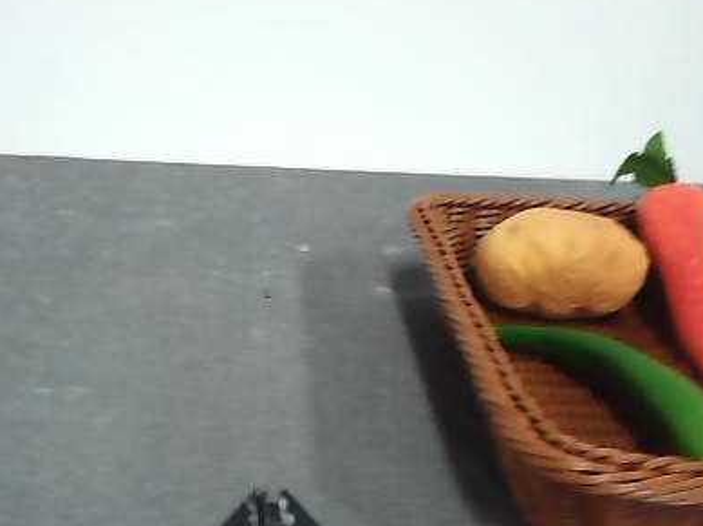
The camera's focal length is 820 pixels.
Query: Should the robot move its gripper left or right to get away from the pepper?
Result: left
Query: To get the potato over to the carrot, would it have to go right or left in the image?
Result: right
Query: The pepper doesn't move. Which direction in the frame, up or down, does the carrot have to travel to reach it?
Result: down
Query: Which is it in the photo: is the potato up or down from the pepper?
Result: up
